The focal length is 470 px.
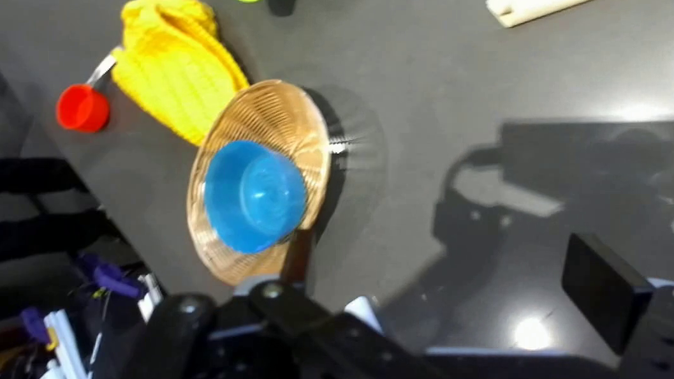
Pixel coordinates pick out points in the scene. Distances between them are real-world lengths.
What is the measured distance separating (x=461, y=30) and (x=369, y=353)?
0.387 meters

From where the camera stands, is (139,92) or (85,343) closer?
(139,92)

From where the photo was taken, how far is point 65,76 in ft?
2.314

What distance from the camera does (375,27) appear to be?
457mm

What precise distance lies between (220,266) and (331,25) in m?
0.283

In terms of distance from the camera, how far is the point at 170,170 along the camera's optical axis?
61.6cm

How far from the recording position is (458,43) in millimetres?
418

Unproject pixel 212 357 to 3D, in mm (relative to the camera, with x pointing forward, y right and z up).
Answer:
(107, -28, -38)

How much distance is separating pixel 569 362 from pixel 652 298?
0.039 m

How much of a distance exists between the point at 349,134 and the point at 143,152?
1.029 ft

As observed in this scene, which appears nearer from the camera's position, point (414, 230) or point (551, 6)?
point (551, 6)

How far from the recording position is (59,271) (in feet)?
8.187

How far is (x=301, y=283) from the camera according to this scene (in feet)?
0.414

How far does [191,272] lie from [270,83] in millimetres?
295

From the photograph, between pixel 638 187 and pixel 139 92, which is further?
pixel 139 92

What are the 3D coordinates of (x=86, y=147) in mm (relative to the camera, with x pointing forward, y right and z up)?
(697, -363, 60)

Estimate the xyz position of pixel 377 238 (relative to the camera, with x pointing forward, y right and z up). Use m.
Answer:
(0.477, 0.041, -0.051)

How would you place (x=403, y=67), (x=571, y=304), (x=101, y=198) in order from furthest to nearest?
1. (x=101, y=198)
2. (x=403, y=67)
3. (x=571, y=304)

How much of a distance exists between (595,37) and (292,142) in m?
0.299

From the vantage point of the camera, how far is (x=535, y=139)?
1.287ft

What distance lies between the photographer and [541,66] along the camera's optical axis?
38.6cm

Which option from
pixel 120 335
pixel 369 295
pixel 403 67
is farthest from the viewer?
pixel 120 335

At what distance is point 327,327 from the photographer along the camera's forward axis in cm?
9.4
